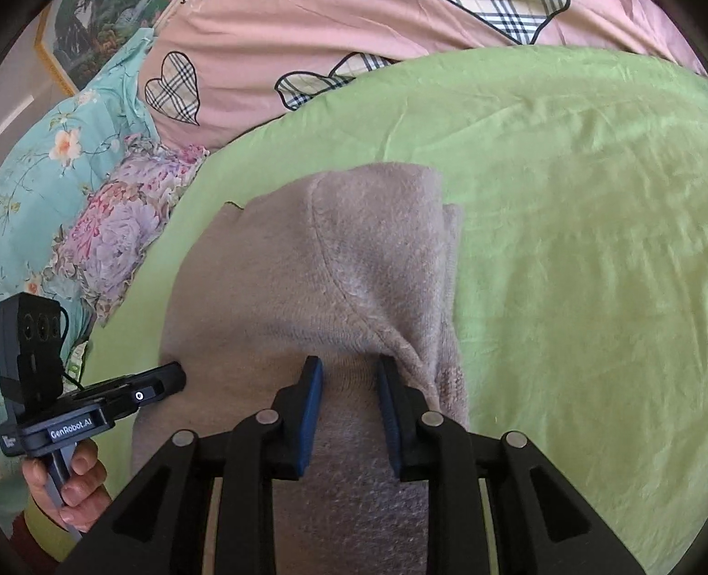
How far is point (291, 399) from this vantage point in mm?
88

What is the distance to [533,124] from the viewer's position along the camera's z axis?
0.578 ft

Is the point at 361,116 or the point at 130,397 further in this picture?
the point at 361,116

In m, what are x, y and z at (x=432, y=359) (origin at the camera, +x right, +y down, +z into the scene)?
(0.033, 0.030, 0.111)

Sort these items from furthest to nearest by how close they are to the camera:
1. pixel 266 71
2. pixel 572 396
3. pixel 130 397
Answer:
1. pixel 266 71
2. pixel 130 397
3. pixel 572 396

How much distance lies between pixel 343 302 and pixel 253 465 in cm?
8.0

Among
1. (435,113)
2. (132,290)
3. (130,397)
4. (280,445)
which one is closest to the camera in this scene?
(280,445)

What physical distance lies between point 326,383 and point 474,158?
0.196 metres

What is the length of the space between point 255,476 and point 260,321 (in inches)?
3.58

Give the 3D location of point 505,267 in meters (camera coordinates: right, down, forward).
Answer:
(0.088, -0.012, 0.146)

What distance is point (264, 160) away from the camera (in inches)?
13.82

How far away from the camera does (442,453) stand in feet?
0.201

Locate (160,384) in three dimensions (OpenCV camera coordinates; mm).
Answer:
(-128, 63, 145)

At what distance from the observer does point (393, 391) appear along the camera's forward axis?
0.090m

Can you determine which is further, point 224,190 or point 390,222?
point 224,190

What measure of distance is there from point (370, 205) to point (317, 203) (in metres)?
0.033

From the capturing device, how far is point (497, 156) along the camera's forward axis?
18.2cm

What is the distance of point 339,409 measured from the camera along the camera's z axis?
0.107m

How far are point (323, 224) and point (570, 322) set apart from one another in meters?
0.139

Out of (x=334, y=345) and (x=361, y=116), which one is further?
(x=361, y=116)

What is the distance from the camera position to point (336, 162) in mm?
259

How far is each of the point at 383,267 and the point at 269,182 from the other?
0.242 metres

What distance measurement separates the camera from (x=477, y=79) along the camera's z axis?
0.753 ft
